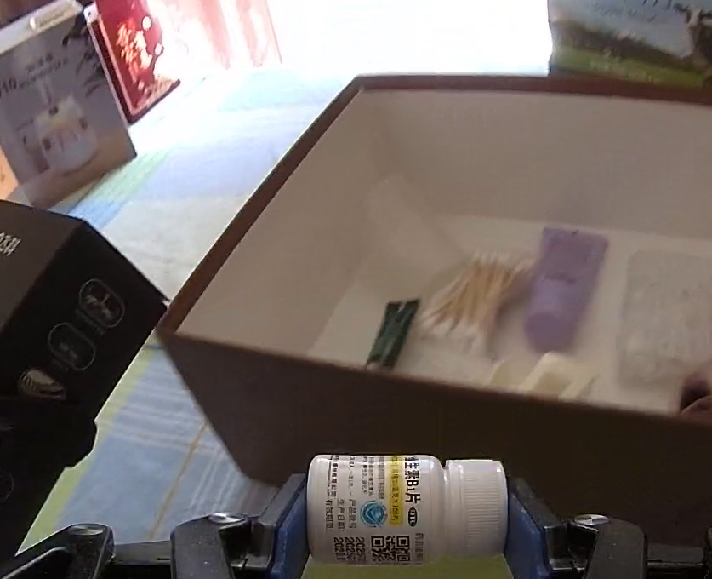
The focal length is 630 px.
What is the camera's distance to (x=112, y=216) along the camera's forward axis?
0.580m

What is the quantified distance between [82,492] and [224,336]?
15.0cm

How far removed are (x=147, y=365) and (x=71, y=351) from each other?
27.4 centimetres

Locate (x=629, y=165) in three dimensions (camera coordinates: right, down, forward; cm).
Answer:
(17.5, -8.3, 38.0)

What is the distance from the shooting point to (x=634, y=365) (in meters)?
0.317

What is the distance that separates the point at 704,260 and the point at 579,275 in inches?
3.13

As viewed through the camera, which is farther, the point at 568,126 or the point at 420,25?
the point at 420,25

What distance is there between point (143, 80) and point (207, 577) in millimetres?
758

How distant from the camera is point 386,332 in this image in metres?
0.372

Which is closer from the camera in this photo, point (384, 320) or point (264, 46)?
point (384, 320)

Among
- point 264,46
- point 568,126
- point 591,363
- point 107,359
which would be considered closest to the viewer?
point 107,359

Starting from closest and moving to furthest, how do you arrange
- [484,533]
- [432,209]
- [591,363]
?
[484,533] → [591,363] → [432,209]

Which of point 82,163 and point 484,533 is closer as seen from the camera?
point 484,533

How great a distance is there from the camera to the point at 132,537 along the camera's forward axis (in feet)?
1.047

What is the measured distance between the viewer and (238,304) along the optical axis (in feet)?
1.040

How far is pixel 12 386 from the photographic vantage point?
0.488ft

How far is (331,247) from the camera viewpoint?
1.335 ft

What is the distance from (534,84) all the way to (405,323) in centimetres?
16.8

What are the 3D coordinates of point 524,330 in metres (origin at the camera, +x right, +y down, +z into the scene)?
(0.097, 0.023, 0.360)

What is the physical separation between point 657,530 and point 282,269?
9.25 inches

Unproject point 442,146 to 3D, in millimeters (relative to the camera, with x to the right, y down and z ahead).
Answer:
(58, -98, 427)

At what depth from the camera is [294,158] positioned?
36.2 cm

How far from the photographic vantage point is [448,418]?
21.9 centimetres
